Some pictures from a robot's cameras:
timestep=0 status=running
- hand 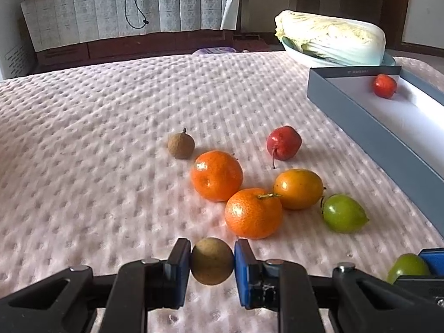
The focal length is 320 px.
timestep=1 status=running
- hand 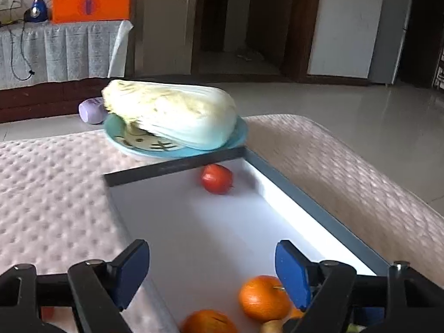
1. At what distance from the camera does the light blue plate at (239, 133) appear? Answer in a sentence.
Along the camera's viewing axis, the light blue plate at (239, 133) is 45.1 cm out.
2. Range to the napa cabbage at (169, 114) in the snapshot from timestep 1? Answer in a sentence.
Measured from the camera, the napa cabbage at (169, 114) in the snapshot from timestep 1 is 41.7 cm away.
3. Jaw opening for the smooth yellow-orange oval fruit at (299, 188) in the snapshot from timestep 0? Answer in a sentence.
To fit around the smooth yellow-orange oval fruit at (299, 188) in the snapshot from timestep 0, the fingers should spread 4.1 cm.
